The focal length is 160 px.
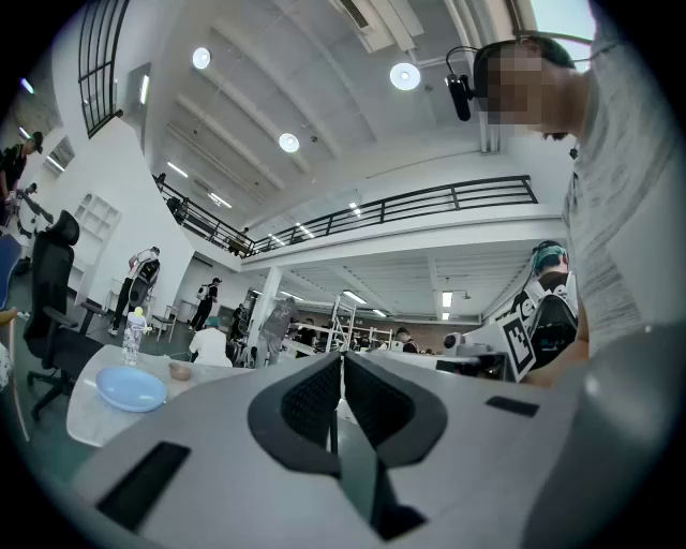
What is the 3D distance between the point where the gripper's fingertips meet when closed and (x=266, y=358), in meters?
2.835

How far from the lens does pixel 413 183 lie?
11.038 feet

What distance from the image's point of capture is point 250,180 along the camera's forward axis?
5958mm

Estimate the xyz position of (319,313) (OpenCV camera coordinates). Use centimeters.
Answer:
(-89.4, 172.2, 663.4)

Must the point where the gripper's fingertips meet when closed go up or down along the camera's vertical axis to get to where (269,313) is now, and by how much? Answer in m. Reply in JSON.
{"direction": "down", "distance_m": 0.929}

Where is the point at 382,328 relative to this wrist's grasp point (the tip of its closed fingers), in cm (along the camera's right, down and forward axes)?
(168.6, 227.0, 628.0)

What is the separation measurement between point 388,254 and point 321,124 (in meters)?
4.508

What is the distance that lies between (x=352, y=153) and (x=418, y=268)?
424.5cm

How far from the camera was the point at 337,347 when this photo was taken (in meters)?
2.577

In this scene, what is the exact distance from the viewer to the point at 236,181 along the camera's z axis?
580.2 cm

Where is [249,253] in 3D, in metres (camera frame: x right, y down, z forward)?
(-3.549, -0.740, 5.733)

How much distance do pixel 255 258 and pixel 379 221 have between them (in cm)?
380.4

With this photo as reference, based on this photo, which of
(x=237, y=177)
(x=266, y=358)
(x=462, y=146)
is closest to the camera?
(x=266, y=358)

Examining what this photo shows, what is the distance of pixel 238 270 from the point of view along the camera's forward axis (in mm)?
5186

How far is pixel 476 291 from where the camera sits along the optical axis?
3379mm

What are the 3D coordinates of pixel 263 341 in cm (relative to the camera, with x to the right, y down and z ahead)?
(-124.6, 110.1, 232.4)

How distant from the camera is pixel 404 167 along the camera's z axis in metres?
3.607

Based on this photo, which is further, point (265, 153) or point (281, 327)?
point (265, 153)

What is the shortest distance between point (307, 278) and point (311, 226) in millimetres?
1803

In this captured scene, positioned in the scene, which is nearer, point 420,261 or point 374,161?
point 420,261

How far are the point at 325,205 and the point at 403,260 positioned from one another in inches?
186.68

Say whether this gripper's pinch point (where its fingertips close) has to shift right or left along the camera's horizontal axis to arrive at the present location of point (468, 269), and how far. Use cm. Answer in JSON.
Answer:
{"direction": "right", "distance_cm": 247.3}

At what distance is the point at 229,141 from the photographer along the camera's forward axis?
409.1 cm

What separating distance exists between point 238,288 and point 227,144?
18.355ft

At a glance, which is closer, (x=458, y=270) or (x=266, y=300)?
(x=458, y=270)

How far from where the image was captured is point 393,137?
3.664m

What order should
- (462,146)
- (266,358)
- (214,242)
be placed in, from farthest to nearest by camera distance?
(214,242) > (462,146) > (266,358)
